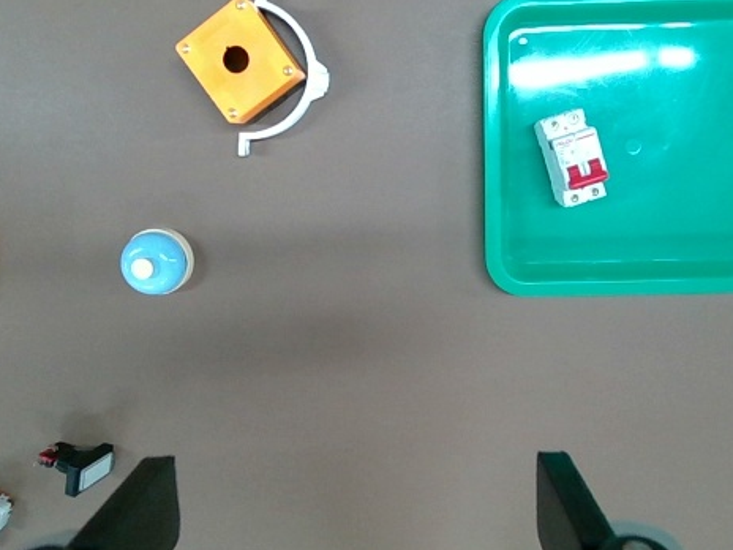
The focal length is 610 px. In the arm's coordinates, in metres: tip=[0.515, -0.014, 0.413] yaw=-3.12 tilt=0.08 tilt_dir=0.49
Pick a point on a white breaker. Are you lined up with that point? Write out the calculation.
White breaker: pixel (571, 144)
Spot straight below the gripper: (411, 239)
Offset right in the picture ≈ 0.132 m
Offset up in the picture ≈ 0.086 m
Picture right, in the arm's axes = (cos(yaw), sin(yaw)) = (cos(-3.12), sin(-3.12)) = (-1.000, -0.022)
Picture up, in the arm's axes = (-sin(yaw), cos(yaw)) = (0.022, -1.000)
Move = offset right * picture right + offset up * picture up = 0.132 * (-1.000, -0.022) + 0.086 * (0.022, -1.000) = (-0.130, -0.089) m
New position = tip + move = (0.515, -0.014) + (-0.130, -0.089) = (0.385, -0.103) m
Length of the move = sqrt((-0.130)^2 + (-0.089)^2) = 0.158 m
Lined up (within 0.02 m)? 0.158 >= 0.02, so no
